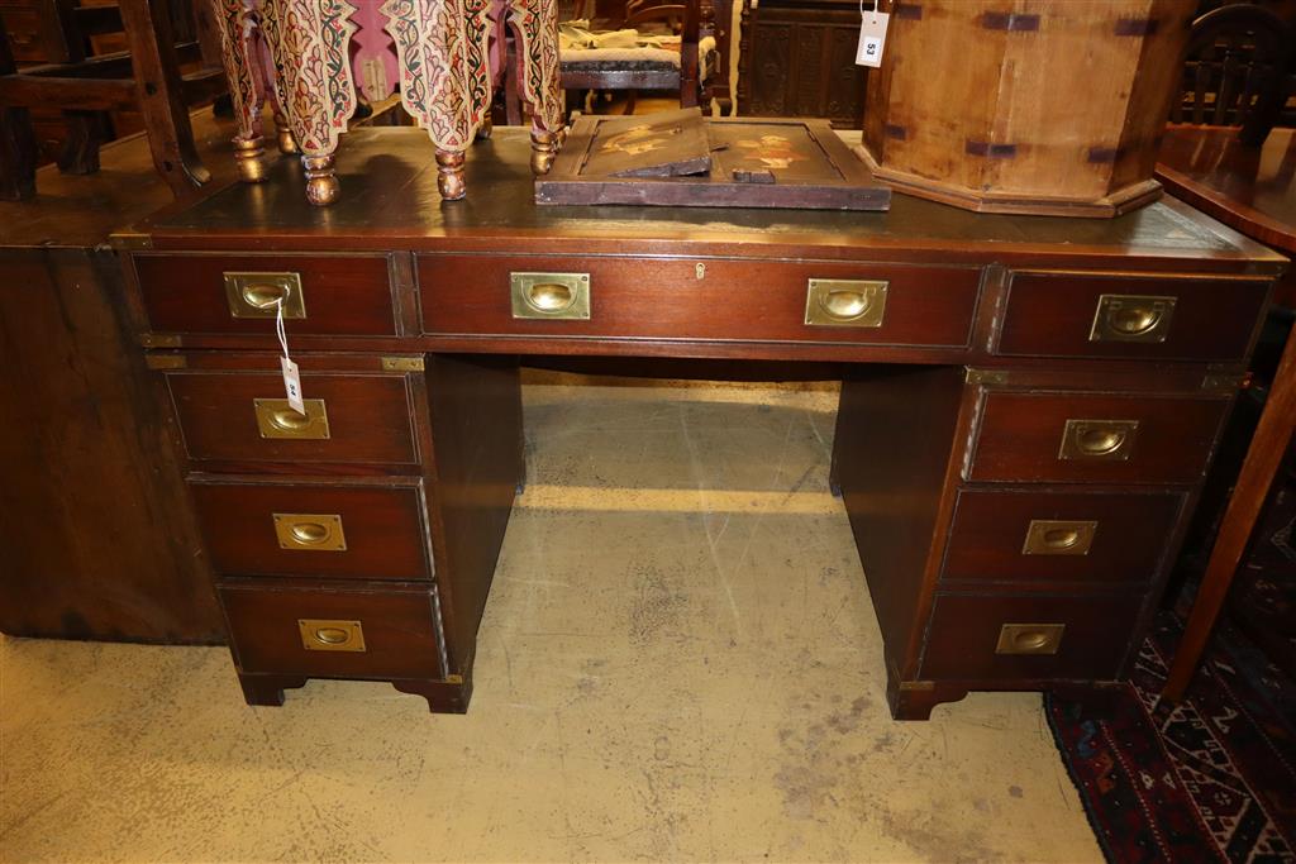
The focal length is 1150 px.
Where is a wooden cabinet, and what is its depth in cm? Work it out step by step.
Position in the image: (908, 309)
Opposite edges: (168, 394), (1227, 410)
Size in pixels = √((1227 − 168)² + (410 − 394)²) = 1059 px
True size ≈ 140.6 cm
Distance = focal length × true size / size in pixels = 1150 × 140.6 / 1059 = 152.7 cm
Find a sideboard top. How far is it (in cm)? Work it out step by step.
Position in the image: (527, 227)
Opposite edges: (118, 235), (1280, 263)
Size in pixels = √((1280 − 118)² + (263 − 235)²) = 1162 px
True size ≈ 149.8 cm
Distance = focal length × true size / size in pixels = 1150 × 149.8 / 1162 = 148.3 cm
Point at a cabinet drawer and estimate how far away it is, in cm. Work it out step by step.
Position in the image: (697, 299)
Opposite edges: (422, 294), (973, 306)
Size in pixels = √((973 − 422)² + (306 − 294)²) = 551 px
True size ≈ 69.9 cm
Distance = focal length × true size / size in pixels = 1150 × 69.9 / 551 = 145.9 cm
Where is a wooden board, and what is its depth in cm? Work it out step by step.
Position in the image: (735, 156)
Opposite edges: (535, 181), (885, 186)
Size in pixels = √((885 − 535)² + (186 − 181)²) = 350 px
True size ≈ 47.1 cm
Distance = focal length × true size / size in pixels = 1150 × 47.1 / 350 = 154.8 cm
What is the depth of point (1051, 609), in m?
1.674
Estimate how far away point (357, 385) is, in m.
1.511
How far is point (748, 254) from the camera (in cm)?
142.1
